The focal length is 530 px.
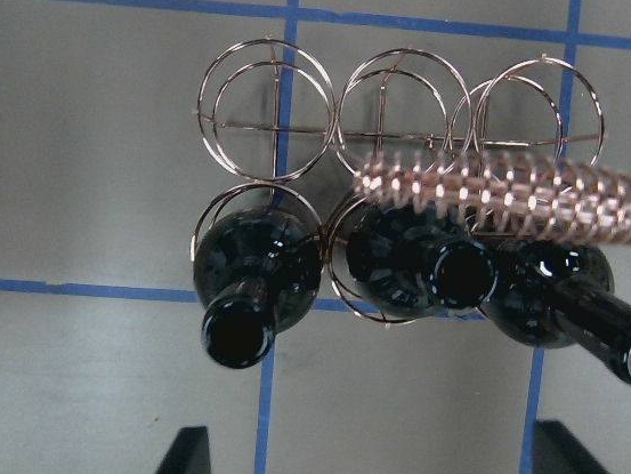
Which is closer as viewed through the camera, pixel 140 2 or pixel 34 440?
pixel 140 2

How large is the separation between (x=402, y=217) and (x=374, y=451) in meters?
0.269

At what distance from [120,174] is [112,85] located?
0.236 ft

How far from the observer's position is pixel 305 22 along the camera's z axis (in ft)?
1.407

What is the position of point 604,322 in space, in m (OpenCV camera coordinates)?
(0.117, 0.035, 0.211)

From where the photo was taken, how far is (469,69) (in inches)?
17.07

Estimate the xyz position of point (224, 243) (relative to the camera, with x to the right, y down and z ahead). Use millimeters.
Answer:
(-48, 4, 280)

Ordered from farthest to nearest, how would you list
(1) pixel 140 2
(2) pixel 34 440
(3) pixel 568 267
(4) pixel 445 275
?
1. (2) pixel 34 440
2. (1) pixel 140 2
3. (3) pixel 568 267
4. (4) pixel 445 275

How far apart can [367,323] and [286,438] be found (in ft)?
0.405

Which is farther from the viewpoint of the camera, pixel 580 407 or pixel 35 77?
pixel 580 407

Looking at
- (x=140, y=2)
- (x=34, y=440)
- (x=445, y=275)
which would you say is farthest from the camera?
(x=34, y=440)

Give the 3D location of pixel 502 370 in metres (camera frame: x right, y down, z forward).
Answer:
(0.165, 0.117, 0.459)

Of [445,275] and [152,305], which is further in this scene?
[152,305]

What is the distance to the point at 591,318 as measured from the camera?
21.8 centimetres

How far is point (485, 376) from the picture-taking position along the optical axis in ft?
1.507

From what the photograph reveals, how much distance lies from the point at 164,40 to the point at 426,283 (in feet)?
1.086

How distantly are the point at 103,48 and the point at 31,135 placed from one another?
0.302 ft

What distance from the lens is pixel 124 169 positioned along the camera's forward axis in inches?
17.28

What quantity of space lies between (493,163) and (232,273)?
162mm

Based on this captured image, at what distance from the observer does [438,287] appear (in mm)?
199

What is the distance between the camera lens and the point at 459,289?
19.8 centimetres

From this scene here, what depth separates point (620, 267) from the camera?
1.480 feet

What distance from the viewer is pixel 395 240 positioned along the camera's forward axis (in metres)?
0.278
